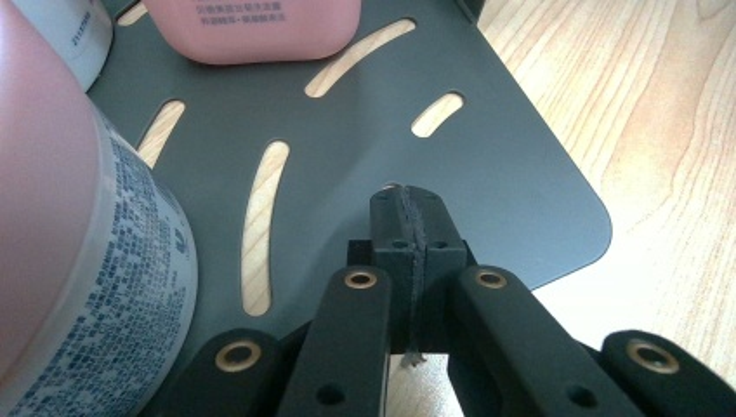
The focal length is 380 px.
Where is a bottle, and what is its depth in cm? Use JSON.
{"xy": [223, 32], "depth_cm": 11.9}
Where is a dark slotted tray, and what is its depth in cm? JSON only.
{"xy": [492, 160], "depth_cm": 12.7}
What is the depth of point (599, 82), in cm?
14.7
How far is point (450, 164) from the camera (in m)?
0.125
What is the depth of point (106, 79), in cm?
13.2
